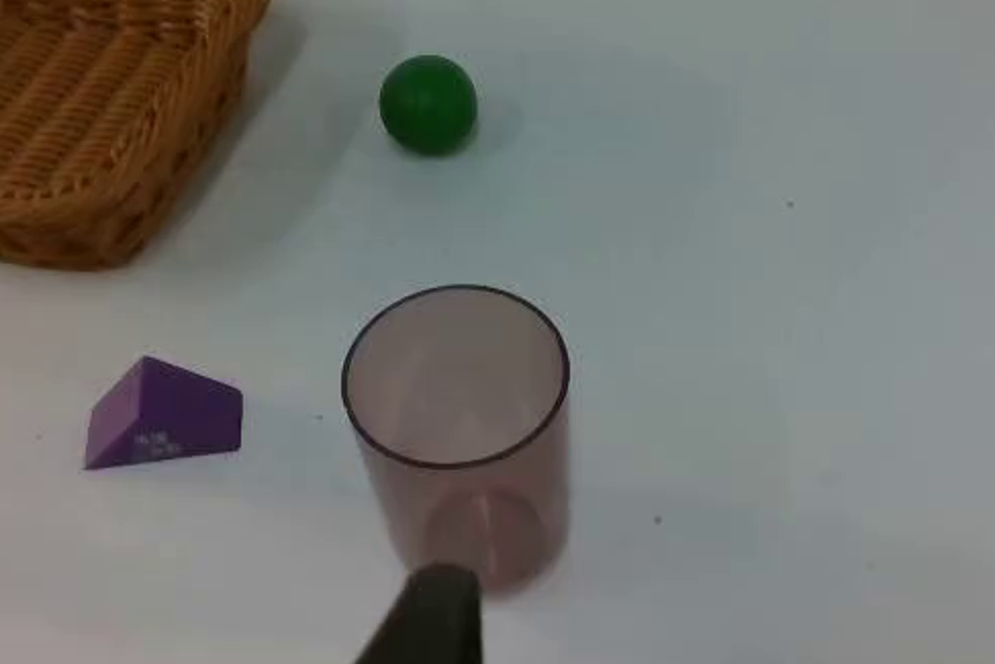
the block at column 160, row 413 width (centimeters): 3.8
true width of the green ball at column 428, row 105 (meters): 0.044
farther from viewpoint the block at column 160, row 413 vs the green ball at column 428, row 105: green ball
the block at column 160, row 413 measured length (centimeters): 5.6
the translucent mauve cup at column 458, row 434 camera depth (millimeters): 436
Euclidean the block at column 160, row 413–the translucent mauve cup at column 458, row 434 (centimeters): 11.1
